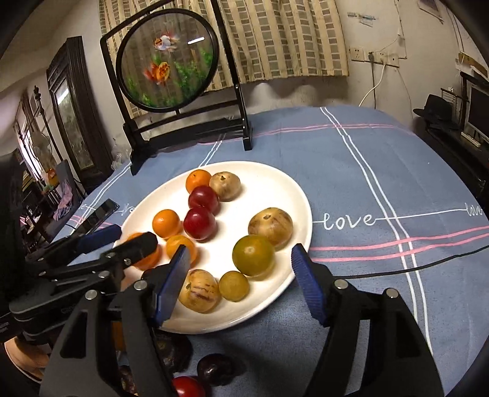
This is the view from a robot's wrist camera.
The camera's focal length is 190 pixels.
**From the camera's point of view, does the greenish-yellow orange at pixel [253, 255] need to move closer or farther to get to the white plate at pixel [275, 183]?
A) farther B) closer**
A

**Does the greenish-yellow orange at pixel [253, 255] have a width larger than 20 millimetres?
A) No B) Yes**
B

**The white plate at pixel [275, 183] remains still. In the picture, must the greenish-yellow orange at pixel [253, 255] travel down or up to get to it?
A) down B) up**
B

